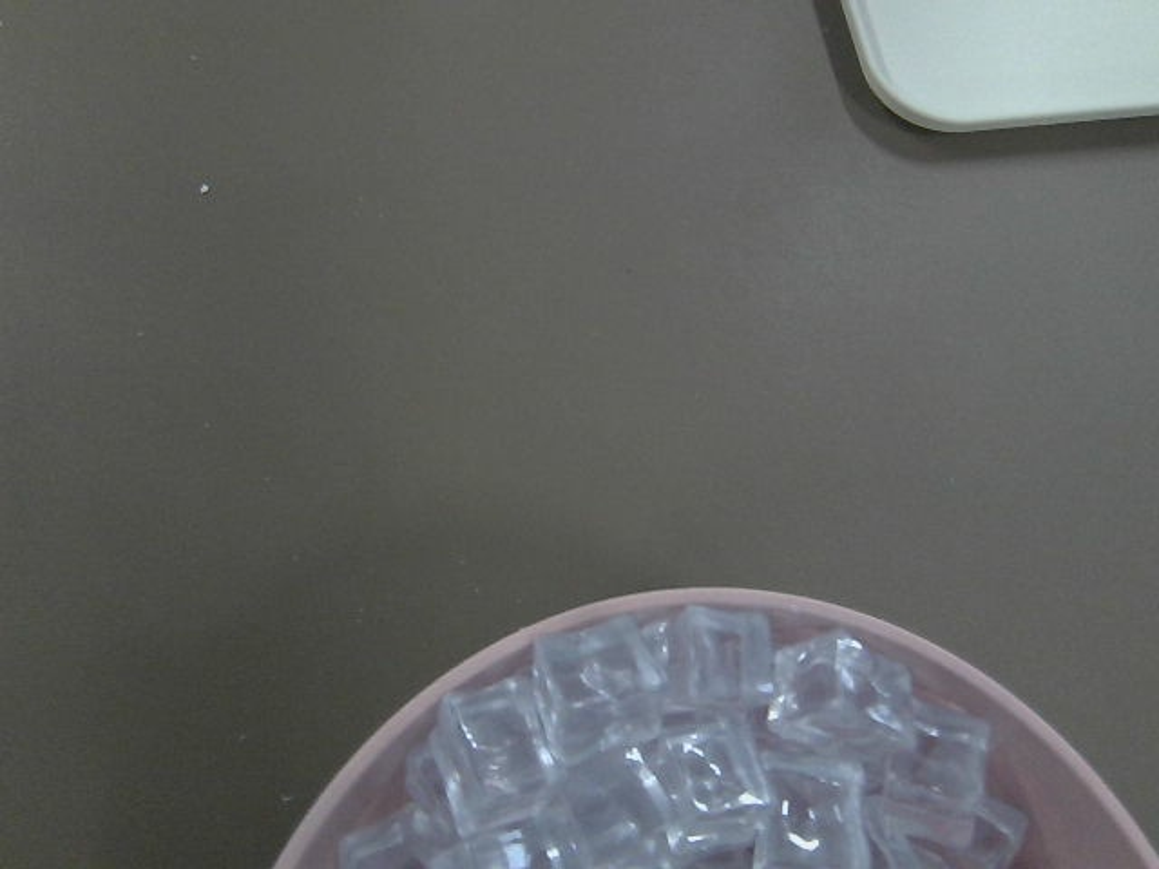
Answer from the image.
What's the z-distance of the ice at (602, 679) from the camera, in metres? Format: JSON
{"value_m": 0.179}
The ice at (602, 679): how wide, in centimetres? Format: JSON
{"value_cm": 2.7}
